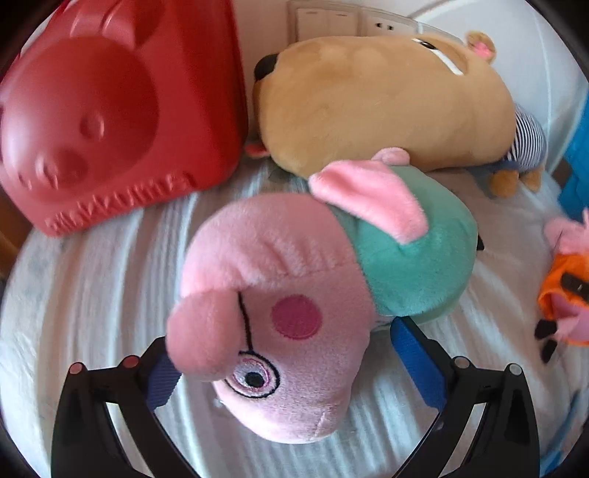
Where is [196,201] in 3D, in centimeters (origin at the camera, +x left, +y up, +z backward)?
(9.2, 4.4, -19.7)

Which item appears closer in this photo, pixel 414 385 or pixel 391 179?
pixel 391 179

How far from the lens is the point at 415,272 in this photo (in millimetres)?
84

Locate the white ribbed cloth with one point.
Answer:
(92, 294)

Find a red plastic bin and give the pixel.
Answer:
[110, 110]

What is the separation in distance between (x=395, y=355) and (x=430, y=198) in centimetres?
10.3

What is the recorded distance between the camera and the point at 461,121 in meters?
0.124

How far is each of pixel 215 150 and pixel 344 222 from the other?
5.07 inches

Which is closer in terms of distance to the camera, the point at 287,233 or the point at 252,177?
the point at 287,233

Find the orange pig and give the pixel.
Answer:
[563, 287]

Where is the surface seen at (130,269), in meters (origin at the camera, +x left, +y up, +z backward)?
(0.144, -0.019, -0.162)

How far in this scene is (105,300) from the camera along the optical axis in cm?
14.5

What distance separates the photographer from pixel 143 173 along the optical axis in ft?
0.484

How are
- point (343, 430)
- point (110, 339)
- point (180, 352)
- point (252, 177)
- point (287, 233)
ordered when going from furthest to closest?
point (252, 177), point (110, 339), point (343, 430), point (287, 233), point (180, 352)

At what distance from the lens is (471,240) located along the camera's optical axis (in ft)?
0.284

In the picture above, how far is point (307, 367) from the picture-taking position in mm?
76

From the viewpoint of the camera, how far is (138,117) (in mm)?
105

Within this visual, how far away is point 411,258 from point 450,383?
5.3cm

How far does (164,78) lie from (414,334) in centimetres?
19.9

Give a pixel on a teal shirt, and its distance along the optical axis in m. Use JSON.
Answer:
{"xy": [416, 265], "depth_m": 0.084}

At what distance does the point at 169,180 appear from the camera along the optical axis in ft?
0.539
